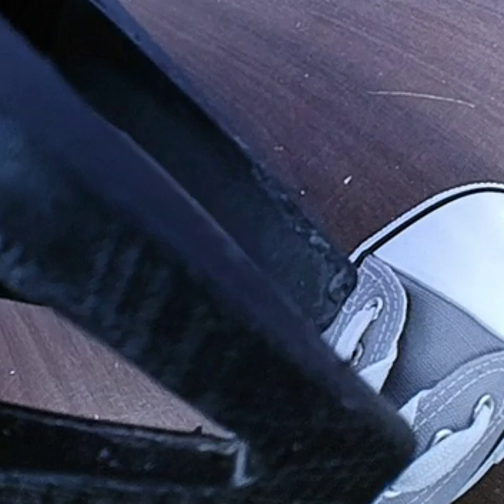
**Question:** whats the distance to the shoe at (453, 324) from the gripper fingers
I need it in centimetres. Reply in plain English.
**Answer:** About 7.9 cm from the shoe at (453, 324).

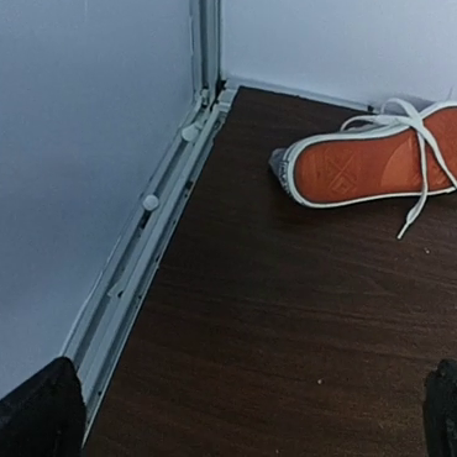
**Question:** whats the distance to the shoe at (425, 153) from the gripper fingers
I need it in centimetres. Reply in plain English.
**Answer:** About 34.0 cm from the shoe at (425, 153).

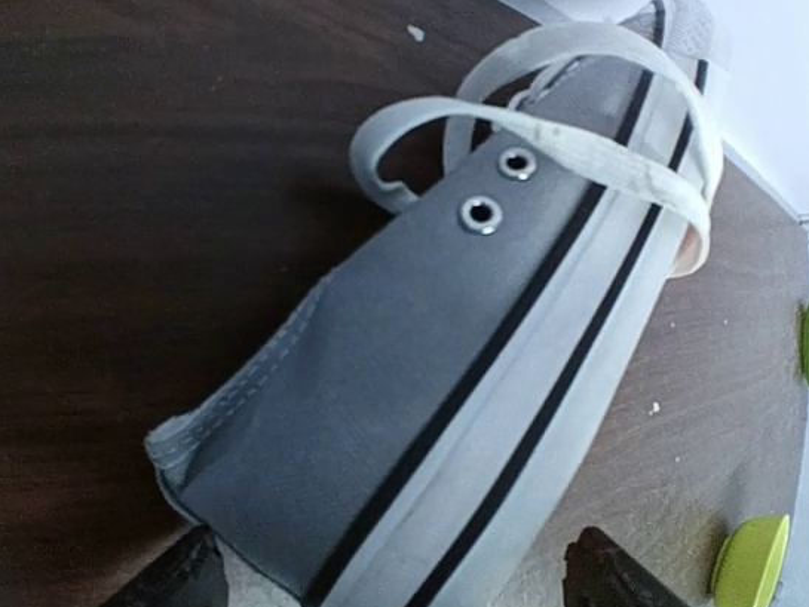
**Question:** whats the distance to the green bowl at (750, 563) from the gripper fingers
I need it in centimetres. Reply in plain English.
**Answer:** About 38.8 cm from the green bowl at (750, 563).

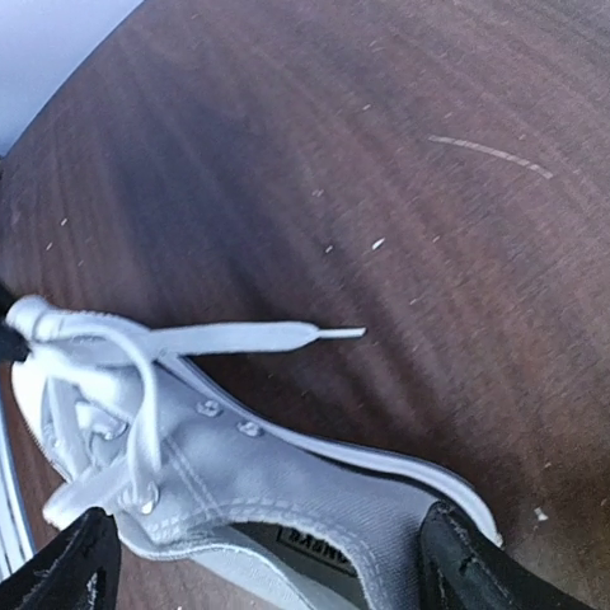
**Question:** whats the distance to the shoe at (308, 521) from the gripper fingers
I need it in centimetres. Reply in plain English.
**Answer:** About 1.0 cm from the shoe at (308, 521).

